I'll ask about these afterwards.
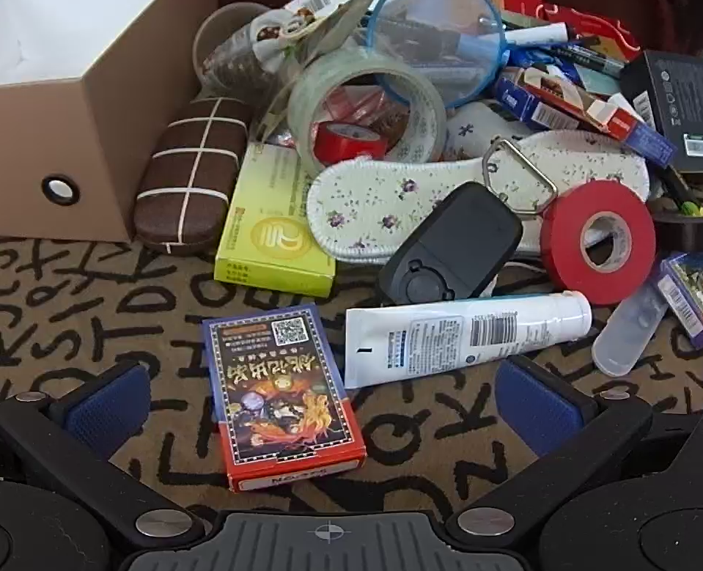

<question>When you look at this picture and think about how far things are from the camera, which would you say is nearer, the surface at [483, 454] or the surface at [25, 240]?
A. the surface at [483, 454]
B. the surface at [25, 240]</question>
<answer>A. the surface at [483, 454]</answer>
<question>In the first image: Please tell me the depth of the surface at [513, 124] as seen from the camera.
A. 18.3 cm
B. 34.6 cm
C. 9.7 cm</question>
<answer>B. 34.6 cm</answer>
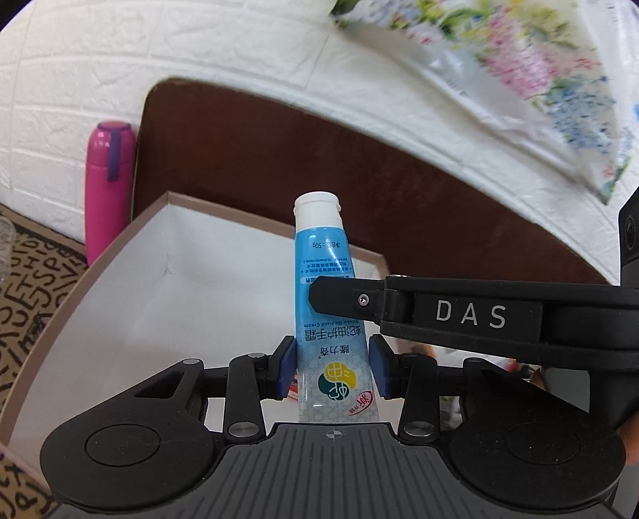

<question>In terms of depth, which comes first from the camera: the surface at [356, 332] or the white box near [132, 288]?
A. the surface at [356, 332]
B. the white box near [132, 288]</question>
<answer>A. the surface at [356, 332]</answer>
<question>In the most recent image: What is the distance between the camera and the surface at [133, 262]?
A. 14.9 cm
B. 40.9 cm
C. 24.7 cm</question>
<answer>C. 24.7 cm</answer>
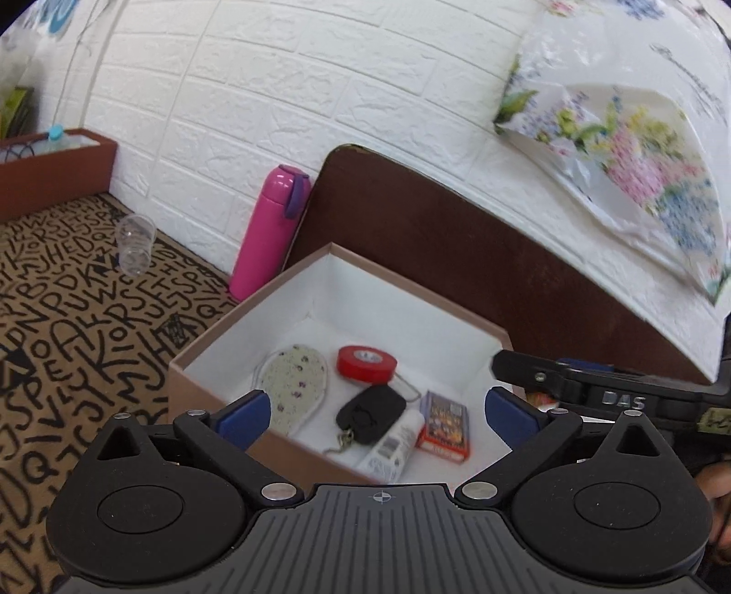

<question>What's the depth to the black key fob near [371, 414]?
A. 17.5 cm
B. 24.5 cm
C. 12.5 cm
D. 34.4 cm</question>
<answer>D. 34.4 cm</answer>
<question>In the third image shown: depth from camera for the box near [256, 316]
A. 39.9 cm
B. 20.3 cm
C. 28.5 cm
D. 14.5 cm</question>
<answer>C. 28.5 cm</answer>
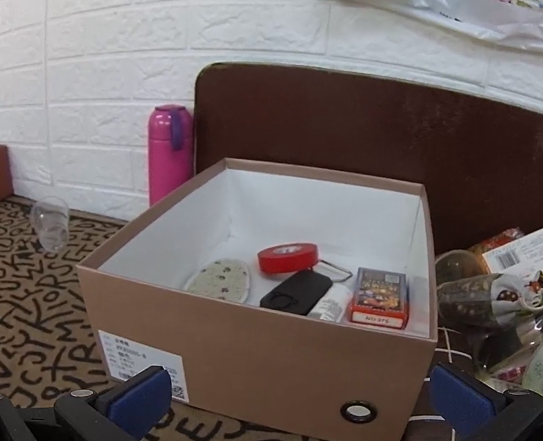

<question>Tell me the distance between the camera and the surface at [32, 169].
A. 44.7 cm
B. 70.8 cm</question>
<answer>B. 70.8 cm</answer>
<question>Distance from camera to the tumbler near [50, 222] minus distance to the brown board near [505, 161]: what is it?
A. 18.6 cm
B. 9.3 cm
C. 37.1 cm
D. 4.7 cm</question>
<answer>B. 9.3 cm</answer>
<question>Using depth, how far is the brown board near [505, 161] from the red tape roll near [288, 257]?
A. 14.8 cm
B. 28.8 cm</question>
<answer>B. 28.8 cm</answer>
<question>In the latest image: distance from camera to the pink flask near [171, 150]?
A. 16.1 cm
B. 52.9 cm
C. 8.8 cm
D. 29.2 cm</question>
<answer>B. 52.9 cm</answer>
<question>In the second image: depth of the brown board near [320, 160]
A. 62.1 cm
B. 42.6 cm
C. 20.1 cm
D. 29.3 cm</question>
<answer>D. 29.3 cm</answer>
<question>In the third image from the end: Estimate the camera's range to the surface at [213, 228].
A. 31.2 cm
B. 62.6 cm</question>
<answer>A. 31.2 cm</answer>
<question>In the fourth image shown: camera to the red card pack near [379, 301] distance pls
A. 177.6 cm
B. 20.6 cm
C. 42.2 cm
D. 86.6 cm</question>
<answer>C. 42.2 cm</answer>
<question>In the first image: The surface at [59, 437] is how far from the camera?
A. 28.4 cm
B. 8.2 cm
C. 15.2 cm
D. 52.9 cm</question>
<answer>B. 8.2 cm</answer>
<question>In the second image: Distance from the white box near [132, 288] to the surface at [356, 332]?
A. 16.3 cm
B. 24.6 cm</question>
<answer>B. 24.6 cm</answer>
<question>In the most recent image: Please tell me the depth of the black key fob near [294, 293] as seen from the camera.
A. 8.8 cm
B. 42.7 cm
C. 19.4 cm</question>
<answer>B. 42.7 cm</answer>
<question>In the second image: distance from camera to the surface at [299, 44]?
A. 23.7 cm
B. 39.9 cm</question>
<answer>A. 23.7 cm</answer>
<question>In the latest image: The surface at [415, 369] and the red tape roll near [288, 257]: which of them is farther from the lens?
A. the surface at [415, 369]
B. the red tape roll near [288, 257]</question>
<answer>B. the red tape roll near [288, 257]</answer>
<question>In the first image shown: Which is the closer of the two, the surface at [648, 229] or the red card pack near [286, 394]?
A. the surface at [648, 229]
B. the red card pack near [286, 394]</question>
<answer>B. the red card pack near [286, 394]</answer>
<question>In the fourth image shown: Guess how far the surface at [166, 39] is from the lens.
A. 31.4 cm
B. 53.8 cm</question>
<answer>B. 53.8 cm</answer>
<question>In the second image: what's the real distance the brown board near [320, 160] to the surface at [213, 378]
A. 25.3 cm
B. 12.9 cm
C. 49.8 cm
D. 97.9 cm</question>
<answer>A. 25.3 cm</answer>
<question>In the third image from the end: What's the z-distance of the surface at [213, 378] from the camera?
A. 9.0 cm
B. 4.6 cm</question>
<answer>A. 9.0 cm</answer>
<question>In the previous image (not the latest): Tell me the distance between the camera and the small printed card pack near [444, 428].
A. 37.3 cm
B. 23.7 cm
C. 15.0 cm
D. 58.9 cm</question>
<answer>A. 37.3 cm</answer>
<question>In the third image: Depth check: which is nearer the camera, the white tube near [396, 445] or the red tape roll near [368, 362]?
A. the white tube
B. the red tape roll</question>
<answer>A. the white tube</answer>
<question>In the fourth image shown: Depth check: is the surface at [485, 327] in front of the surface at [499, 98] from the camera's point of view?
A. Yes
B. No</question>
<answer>A. Yes</answer>
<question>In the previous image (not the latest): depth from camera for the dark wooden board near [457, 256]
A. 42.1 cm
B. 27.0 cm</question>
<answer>A. 42.1 cm</answer>
